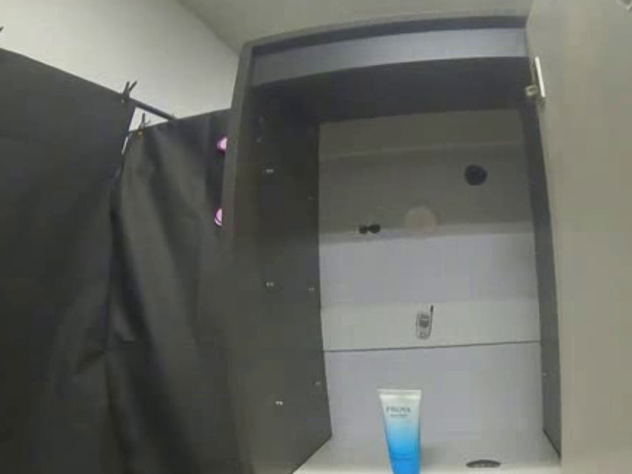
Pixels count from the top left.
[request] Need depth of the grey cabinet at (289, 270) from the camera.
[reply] 64.9 cm
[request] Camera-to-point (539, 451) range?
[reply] 49.6 cm
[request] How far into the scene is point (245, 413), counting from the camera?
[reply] 46.0 cm
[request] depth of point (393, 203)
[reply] 77.2 cm
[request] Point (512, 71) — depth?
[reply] 56.0 cm
